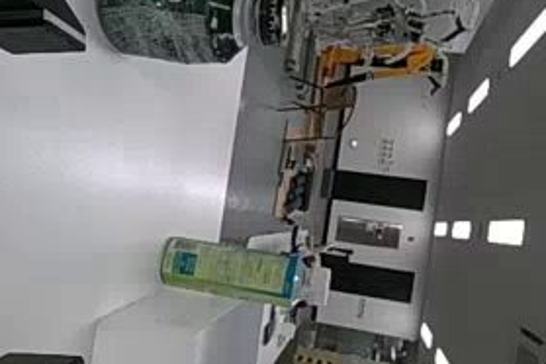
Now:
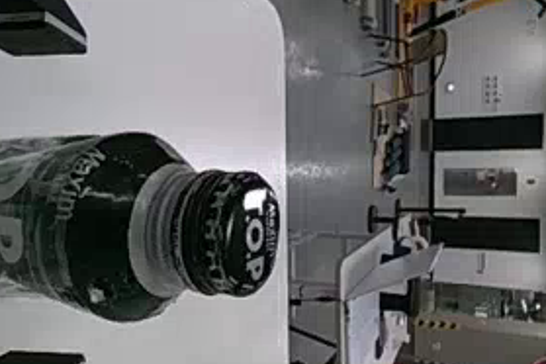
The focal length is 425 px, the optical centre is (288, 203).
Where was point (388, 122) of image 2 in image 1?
[296, 159]
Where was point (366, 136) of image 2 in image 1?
[275, 167]
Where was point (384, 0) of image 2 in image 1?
[308, 50]
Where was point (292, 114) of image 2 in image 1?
hidden
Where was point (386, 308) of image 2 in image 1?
hidden
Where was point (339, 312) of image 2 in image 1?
hidden
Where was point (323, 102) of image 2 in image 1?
[241, 126]
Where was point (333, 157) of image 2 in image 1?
[242, 179]
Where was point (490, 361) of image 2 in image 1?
out of view
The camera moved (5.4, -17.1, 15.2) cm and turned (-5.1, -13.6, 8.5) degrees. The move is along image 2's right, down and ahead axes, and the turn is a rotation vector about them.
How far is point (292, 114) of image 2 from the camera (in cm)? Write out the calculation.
Match in image 1: hidden, so can't triangulate
Depth ≈ 290.2 cm
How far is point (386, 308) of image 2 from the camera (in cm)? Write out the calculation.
Match in image 1: hidden, so can't triangulate
Depth ≈ 149.3 cm
